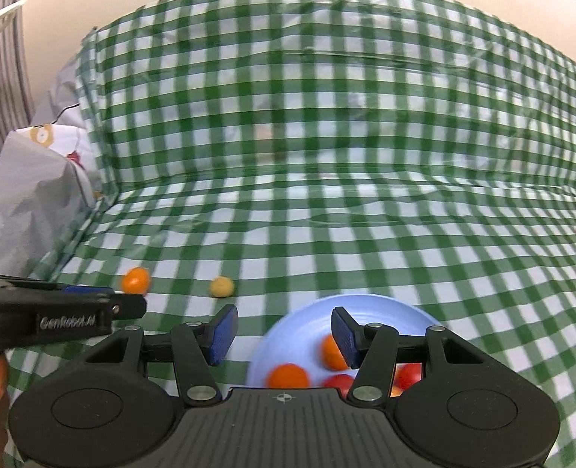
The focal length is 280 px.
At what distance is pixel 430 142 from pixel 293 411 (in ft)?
2.00

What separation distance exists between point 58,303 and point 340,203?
1.393 feet

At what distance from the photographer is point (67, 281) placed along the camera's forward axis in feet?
1.07

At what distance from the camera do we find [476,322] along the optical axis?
27.1 cm

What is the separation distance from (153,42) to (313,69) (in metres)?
0.34

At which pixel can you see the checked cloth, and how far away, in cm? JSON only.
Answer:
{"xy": [325, 182], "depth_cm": 51.7}

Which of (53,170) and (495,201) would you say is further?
(495,201)

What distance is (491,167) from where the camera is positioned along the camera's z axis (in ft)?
1.73

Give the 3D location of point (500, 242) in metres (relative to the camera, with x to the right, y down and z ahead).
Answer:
(0.357, 0.010, 0.373)

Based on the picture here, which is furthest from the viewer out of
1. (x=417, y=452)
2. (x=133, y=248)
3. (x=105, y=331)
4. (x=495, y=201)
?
(x=495, y=201)

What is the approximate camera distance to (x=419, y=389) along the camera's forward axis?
0.175 ft

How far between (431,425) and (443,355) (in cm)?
3.2

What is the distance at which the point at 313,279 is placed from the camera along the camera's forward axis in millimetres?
341

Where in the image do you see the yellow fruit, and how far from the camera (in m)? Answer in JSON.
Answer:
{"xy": [221, 287], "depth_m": 0.325}

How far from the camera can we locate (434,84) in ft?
1.53

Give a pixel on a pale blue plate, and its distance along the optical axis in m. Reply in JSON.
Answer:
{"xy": [310, 328], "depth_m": 0.276}

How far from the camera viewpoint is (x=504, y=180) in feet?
1.75

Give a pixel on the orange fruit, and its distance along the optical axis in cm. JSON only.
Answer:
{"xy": [136, 280], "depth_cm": 31.1}

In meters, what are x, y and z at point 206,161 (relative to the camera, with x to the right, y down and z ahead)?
(-0.166, -0.150, 0.545)

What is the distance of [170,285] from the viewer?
34.2 centimetres

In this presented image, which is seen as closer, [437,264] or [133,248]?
[437,264]
